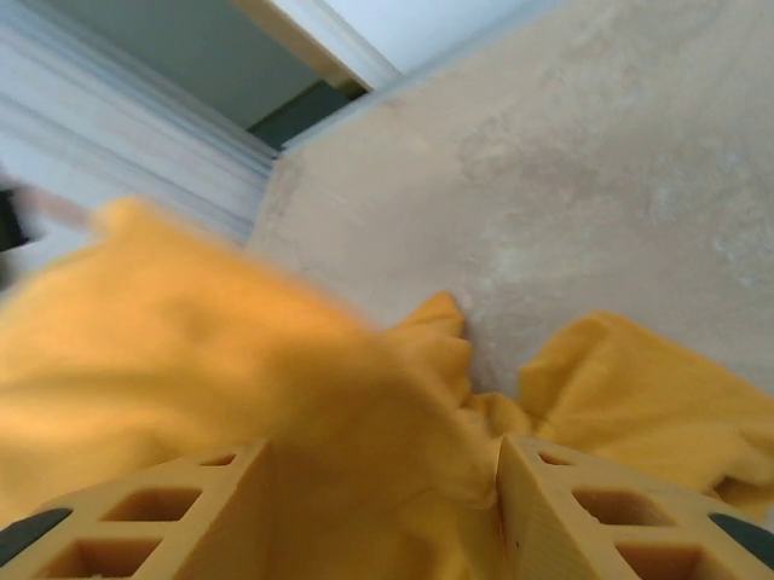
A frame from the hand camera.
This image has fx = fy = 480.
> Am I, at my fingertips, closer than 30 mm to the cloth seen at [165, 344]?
no
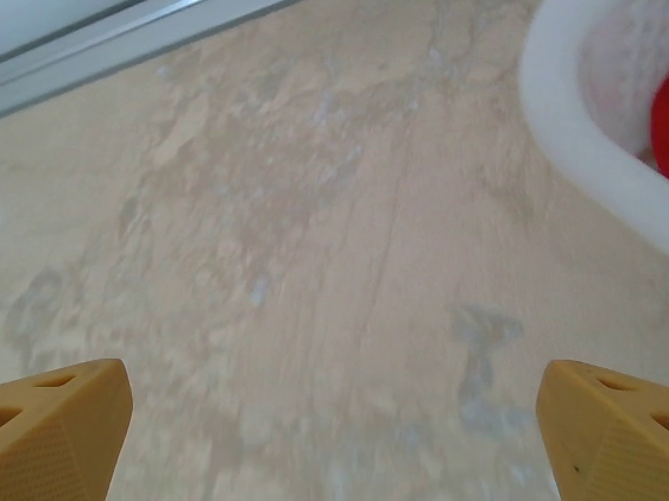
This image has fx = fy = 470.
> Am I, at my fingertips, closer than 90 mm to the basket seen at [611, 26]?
no
